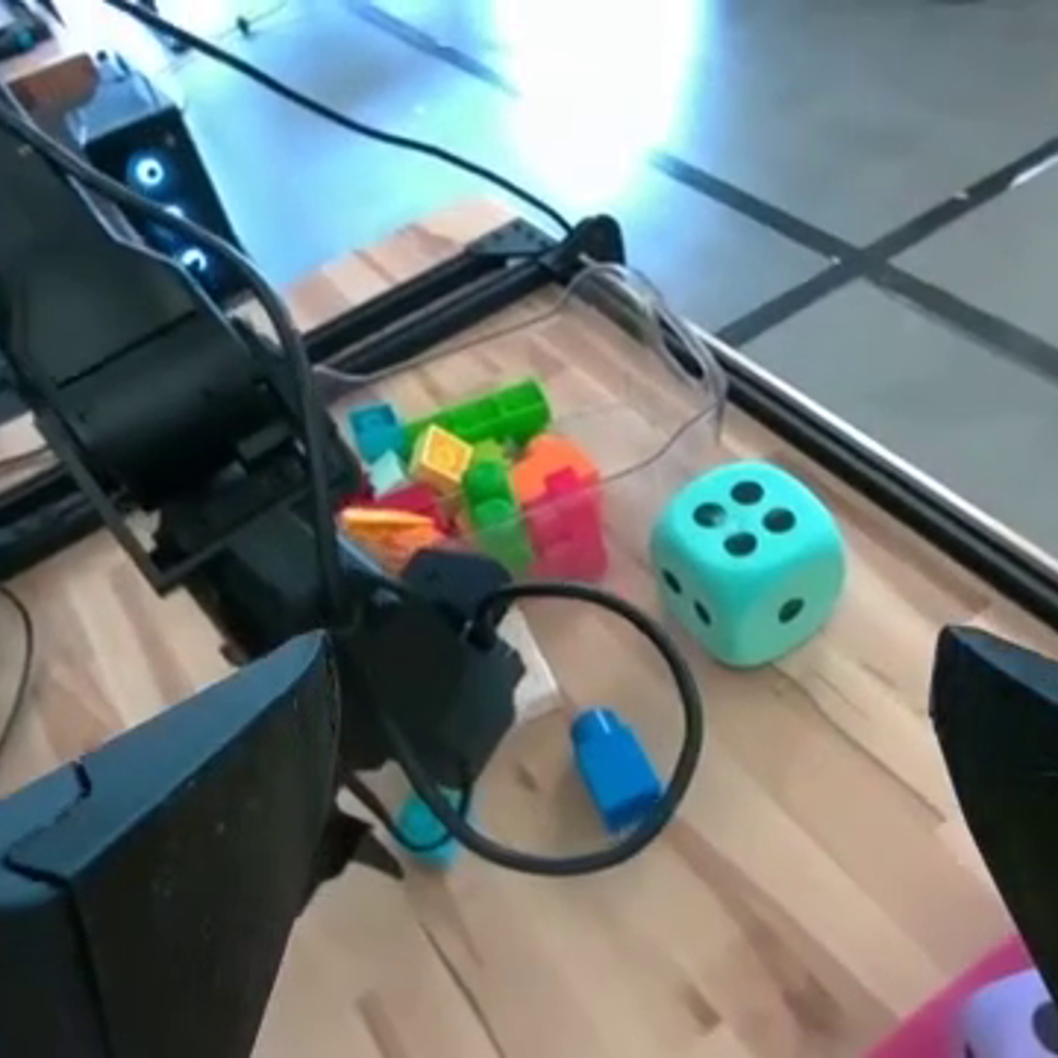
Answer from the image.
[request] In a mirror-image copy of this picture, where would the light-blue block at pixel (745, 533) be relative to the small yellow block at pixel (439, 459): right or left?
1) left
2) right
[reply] 1)
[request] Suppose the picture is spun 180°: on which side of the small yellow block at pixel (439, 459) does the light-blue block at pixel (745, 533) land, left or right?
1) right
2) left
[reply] 2)
